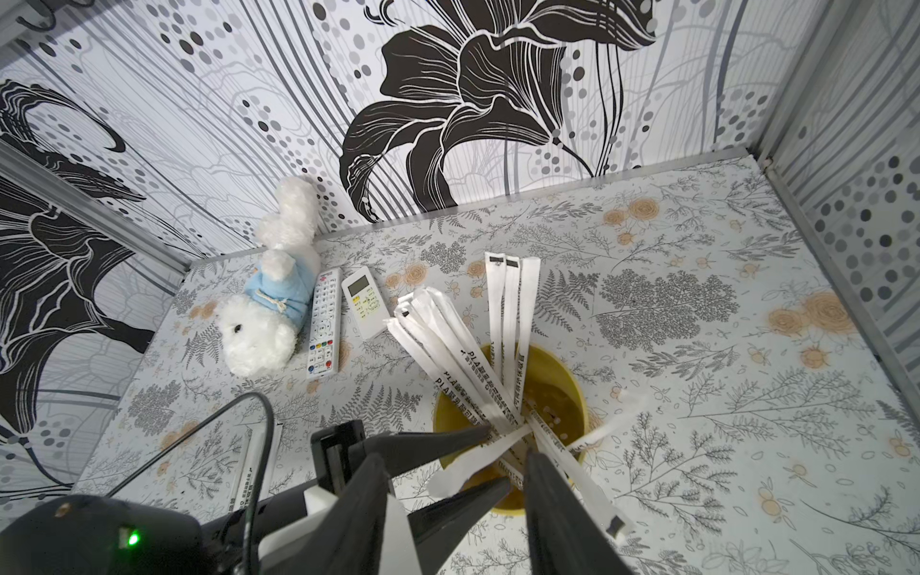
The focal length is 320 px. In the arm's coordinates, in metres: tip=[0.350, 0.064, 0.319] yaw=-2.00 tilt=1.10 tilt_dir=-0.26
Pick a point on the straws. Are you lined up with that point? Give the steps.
Straws: pixel (463, 369)
Where the gripper would land if lowered vertically: (546, 514)
Offset right in the picture ~ -0.038 m
Offset up in the picture ~ 0.085 m
Picture right, in the arm's axes = (cos(yaw), sin(yaw)) = (cos(-2.00), sin(-2.00)) = (-0.416, -0.909)
Picture up, in the arm's axes = (-sin(yaw), cos(yaw)) = (0.909, -0.416)
Move = offset right * picture right + offset up * picture up = -0.038 * (-0.416, -0.909) + 0.085 * (0.909, -0.416) = (0.093, -0.001) m
Goal = tip + move = (0.350, 0.064) + (0.093, -0.001) = (0.443, 0.063) m
Length of the move = sqrt(0.093**2 + (-0.001)**2) = 0.093 m
Lined up (within 0.02 m)? 0.093 >= 0.02, so no
